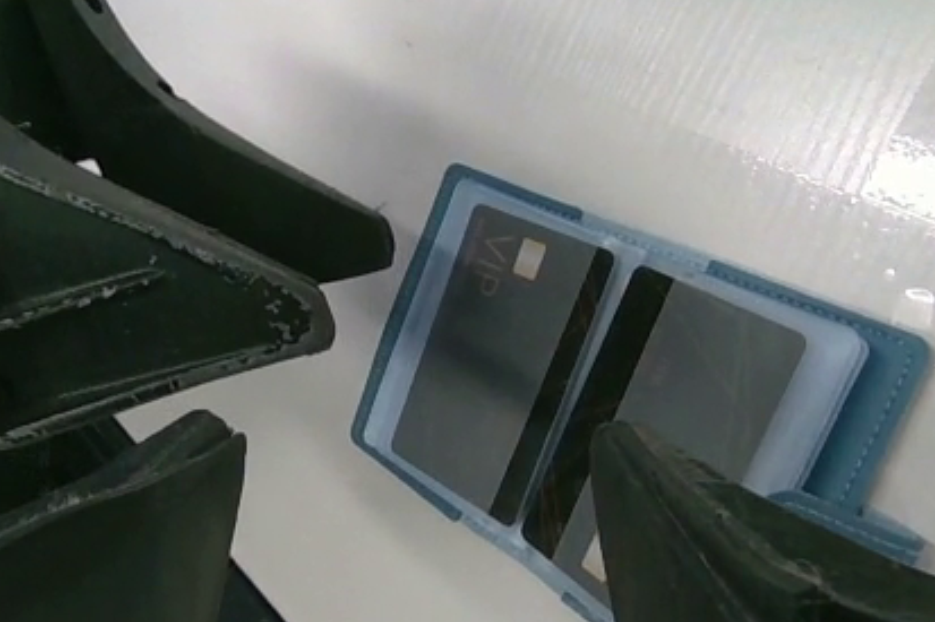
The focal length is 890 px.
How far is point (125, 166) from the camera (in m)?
0.24
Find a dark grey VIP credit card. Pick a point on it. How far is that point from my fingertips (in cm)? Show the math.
Where the fingertips would meet: pixel (414, 437), depth ≈ 14.9 cm
Dark grey VIP credit card: pixel (521, 292), depth ≈ 26.6 cm
Ahead = object depth − fingertip depth = 26.6 − 14.9 = 11.7 cm
Right of the fingertips ≈ 3.0 cm
Down from the fingertips ≈ -2.8 cm
Distance = √(ahead² + right² + down²) = √(11.7² + 3.0² + (-2.8)²) = 12.4 cm
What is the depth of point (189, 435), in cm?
12.8
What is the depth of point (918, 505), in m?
0.20
